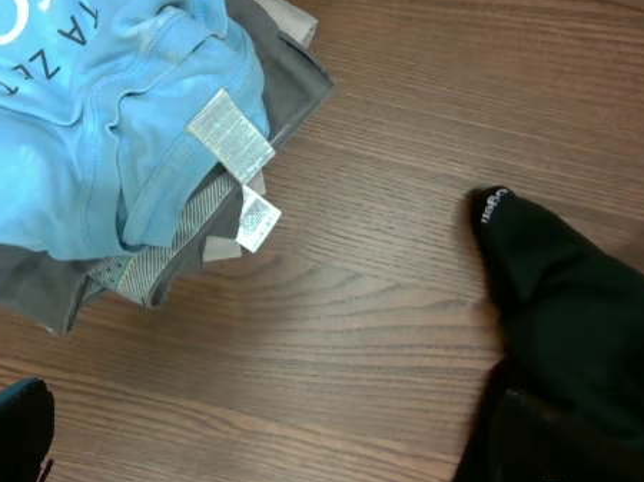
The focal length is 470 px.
what sideways move puts the gripper in line with the cloth located at 69,168?

10.8 cm left

Could you estimate how far the small white logo is from the fingertips of the gripper?

approx. 28.9 cm

what's the forward distance to the cloth located at 69,168 from the fingertips along the tool axis

approx. 16.5 cm

